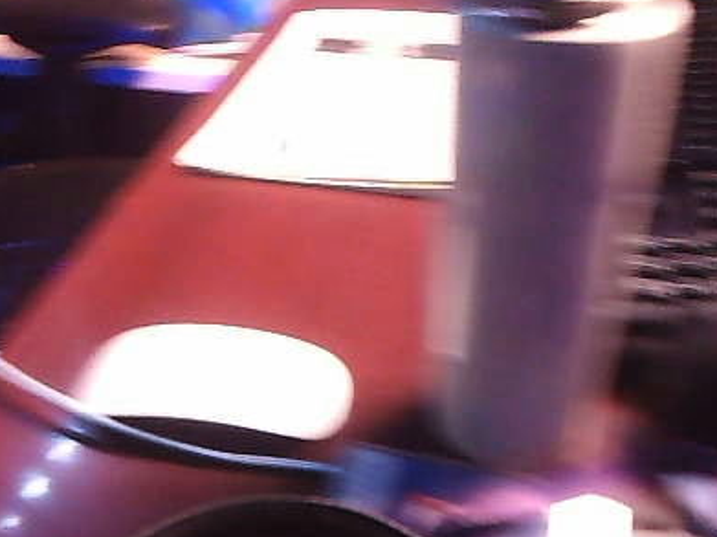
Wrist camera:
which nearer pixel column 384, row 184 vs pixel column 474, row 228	pixel column 474, row 228
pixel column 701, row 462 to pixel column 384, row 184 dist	0.267 m
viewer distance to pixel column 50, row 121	1.081 m
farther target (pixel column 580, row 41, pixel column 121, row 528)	pixel column 121, row 528
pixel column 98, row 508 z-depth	0.325 m
